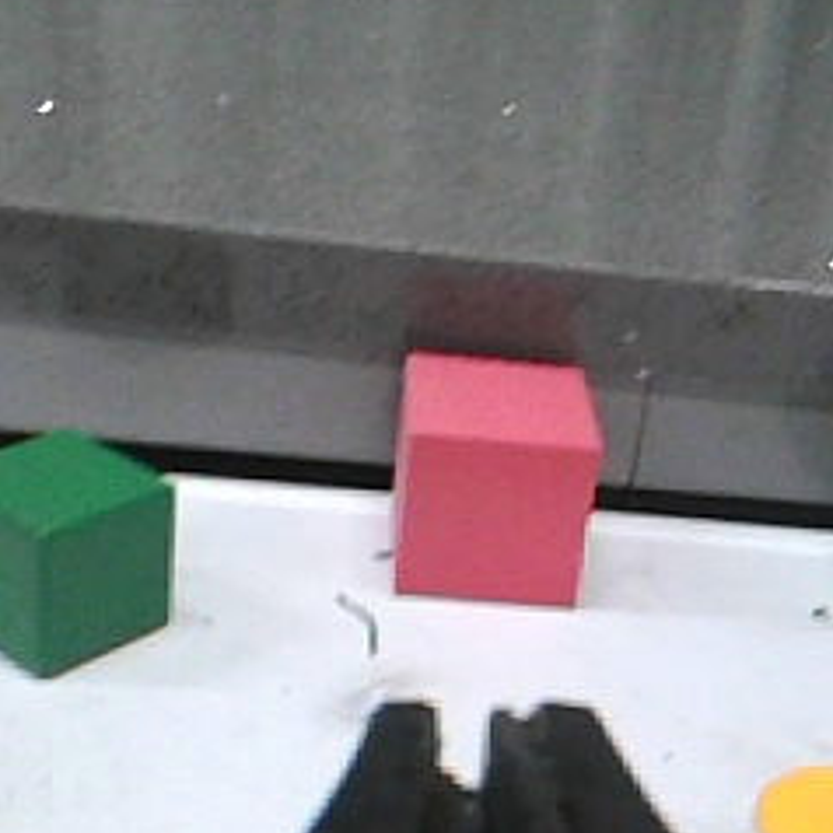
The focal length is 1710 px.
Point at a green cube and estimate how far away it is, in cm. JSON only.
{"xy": [54, 523], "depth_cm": 46.1}
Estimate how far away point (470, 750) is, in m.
0.48
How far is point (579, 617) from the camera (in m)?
0.55
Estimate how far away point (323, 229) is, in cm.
56.7
